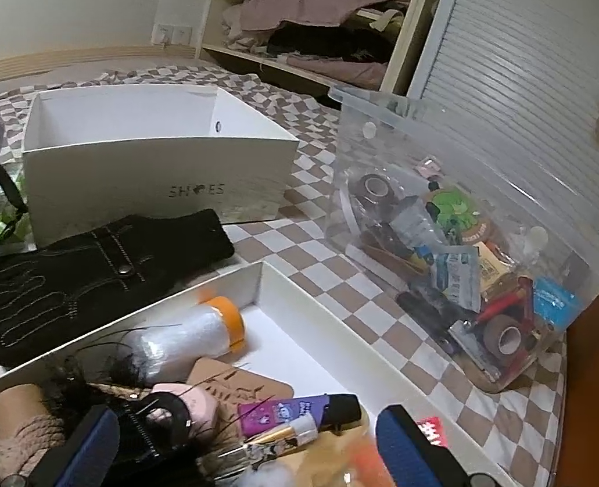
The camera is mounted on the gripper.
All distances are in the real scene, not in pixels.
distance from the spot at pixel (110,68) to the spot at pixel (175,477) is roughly 117.4 centimeters
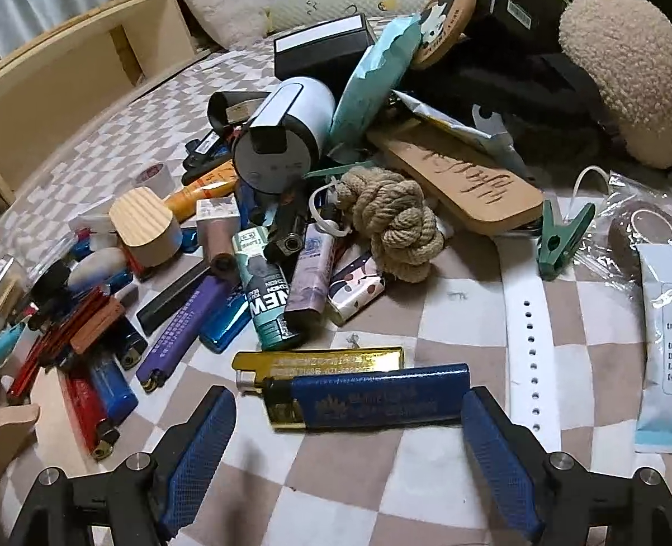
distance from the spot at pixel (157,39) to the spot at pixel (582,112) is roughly 115.4 centimeters
